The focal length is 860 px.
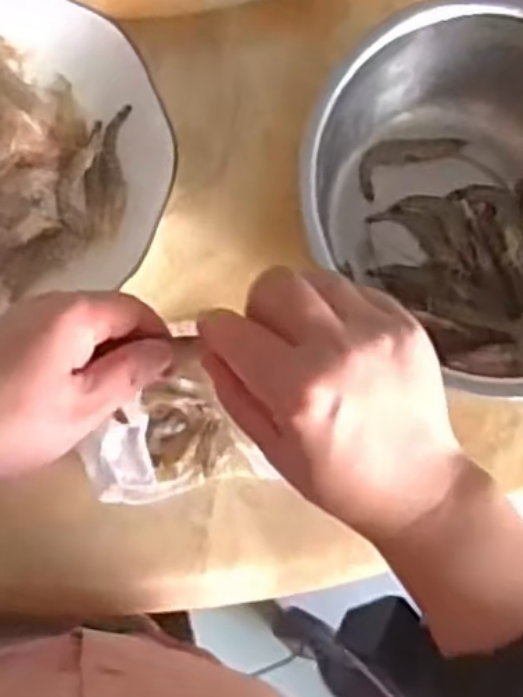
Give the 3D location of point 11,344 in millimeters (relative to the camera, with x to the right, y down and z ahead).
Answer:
(-96, -2, 325)

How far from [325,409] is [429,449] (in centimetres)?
4.9

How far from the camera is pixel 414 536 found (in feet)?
1.103

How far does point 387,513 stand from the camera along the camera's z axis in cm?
33.4

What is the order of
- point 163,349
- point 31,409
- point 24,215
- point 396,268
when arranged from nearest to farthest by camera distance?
point 31,409, point 163,349, point 24,215, point 396,268

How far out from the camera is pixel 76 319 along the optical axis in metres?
0.338

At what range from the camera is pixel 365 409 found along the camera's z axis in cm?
32.6

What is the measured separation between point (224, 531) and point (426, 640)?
0.493 ft

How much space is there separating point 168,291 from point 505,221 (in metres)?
0.207

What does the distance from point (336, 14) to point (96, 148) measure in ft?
0.562

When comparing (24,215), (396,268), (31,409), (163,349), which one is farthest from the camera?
(396,268)

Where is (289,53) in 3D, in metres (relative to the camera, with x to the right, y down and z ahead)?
(0.016, -0.179, 0.522)

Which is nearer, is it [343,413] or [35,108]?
[343,413]

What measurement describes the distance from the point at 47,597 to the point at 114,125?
0.270 meters

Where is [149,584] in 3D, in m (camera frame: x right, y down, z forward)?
(-0.063, 0.132, 0.476)

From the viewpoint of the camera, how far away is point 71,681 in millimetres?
332

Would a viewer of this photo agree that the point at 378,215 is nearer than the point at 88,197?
No

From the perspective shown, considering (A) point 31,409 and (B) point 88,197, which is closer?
(A) point 31,409

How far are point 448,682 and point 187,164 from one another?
0.312 m

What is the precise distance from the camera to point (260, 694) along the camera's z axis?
420 millimetres

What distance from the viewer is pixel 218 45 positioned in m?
0.520

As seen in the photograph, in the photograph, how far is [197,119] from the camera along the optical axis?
51.2cm

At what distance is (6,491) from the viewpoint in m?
0.462
